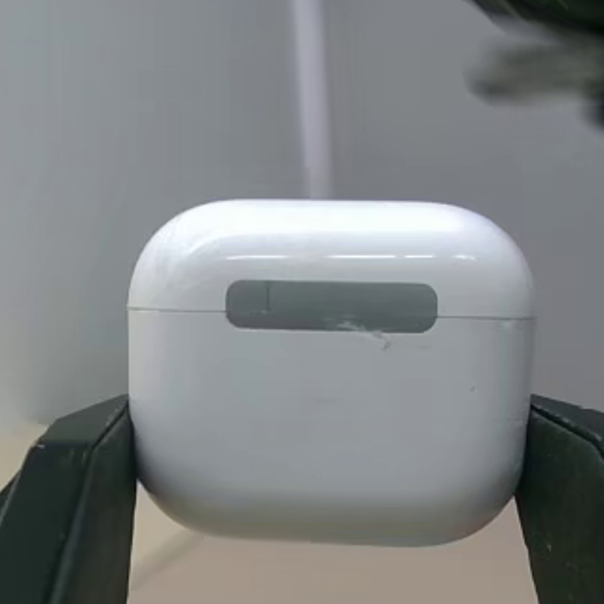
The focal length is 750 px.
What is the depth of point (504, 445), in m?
0.087
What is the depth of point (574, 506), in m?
0.079
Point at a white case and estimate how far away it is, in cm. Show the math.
Position in the image: (336, 373)
Endpoints: (129, 373), (531, 373)
Apparent size = 531 - 129 = 402 px
Physical size ≈ 4.8 cm
Depth = focal length · physical size / apparent size = 750 · 4.8 / 402 = 9.0 cm
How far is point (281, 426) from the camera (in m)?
0.088
